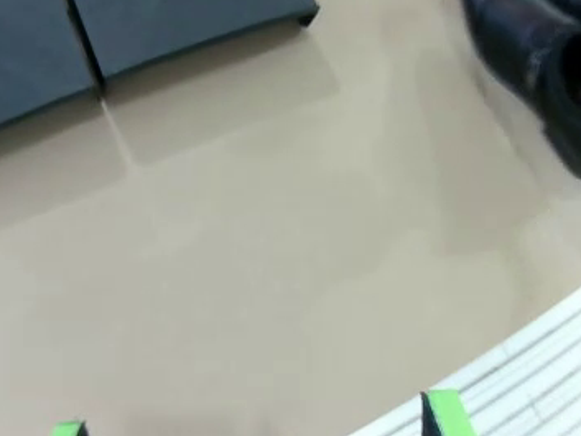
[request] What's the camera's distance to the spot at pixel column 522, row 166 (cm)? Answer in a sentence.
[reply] From the viewpoint of this photo, the spot at pixel column 522, row 166 is 59.8 cm away.
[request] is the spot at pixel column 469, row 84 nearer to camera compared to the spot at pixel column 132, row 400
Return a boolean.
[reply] False
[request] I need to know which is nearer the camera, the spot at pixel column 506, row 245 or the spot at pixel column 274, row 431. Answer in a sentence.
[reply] Of the spot at pixel column 274, row 431 and the spot at pixel column 506, row 245, the one nearer the lens is the spot at pixel column 274, row 431.
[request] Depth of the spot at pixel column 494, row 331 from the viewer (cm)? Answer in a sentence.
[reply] The depth of the spot at pixel column 494, row 331 is 53.6 cm.
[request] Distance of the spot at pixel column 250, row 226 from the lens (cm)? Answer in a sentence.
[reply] The depth at the spot at pixel column 250, row 226 is 53.4 cm.
